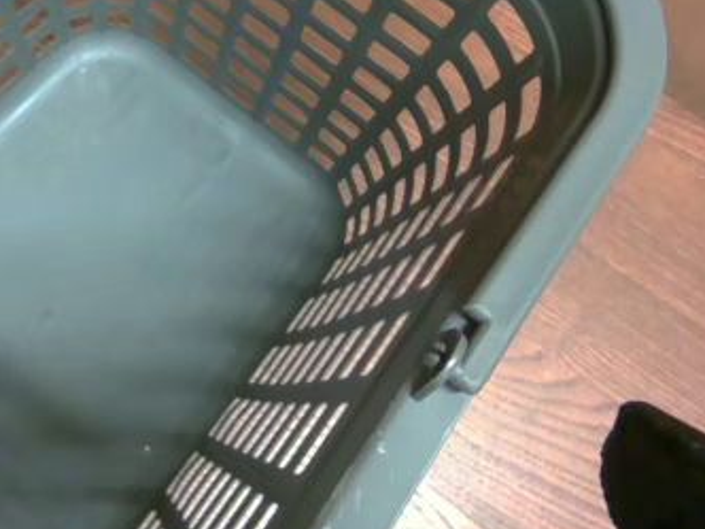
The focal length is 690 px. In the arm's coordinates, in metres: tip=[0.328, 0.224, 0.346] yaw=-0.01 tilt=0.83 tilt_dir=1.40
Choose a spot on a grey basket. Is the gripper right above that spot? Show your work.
Grey basket: pixel (122, 105)
Spot straight below the gripper: (169, 444)
Error right in the picture ≈ -0.043 m
Error up in the picture ≈ 0.213 m
Picture right, in the arm's axes = (cos(yaw), sin(yaw)) = (cos(-0.01), sin(-0.01)) = (1.000, -0.010)
Picture up, in the arm's axes = (-sin(yaw), cos(yaw)) = (0.010, 1.000)
Move = error right × picture right + error up × picture up = -0.043 × (1.000, -0.010) + 0.213 × (0.010, 1.000) = (-0.041, 0.213) m
New position = tip + move = (0.328, 0.224) + (-0.041, 0.213) = (0.287, 0.437) m
Distance to move = √((-0.041)² + 0.213²) = 0.217 m
Lined up (within 0.02 m)? 0.217 ≥ 0.02, so no
